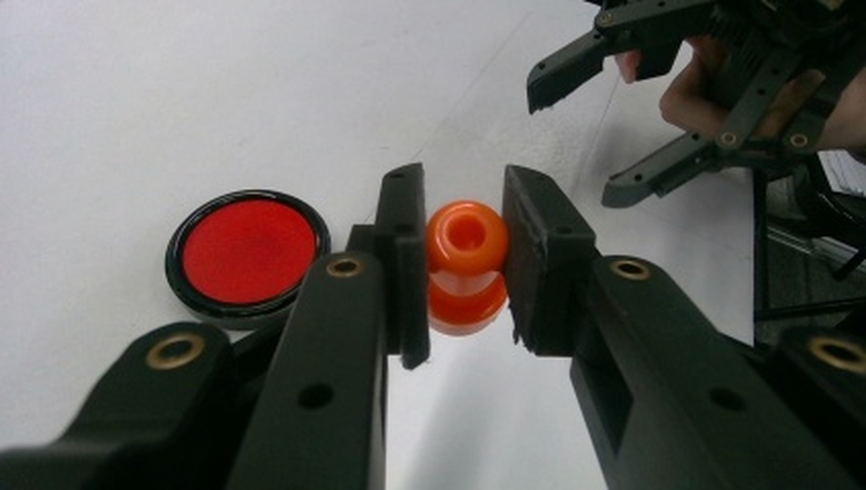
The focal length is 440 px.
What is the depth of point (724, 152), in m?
0.168
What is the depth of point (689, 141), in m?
0.170
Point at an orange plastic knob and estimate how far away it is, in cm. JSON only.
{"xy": [466, 231], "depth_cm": 10.4}
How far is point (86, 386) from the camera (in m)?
0.163
